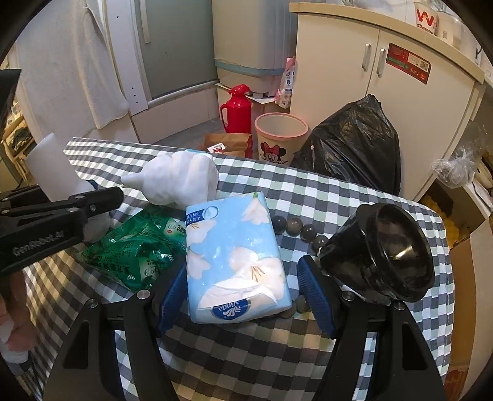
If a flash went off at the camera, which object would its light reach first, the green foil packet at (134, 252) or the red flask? the green foil packet
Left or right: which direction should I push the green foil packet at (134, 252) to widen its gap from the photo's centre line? left
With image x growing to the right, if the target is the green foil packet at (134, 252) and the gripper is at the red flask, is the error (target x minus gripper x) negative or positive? negative
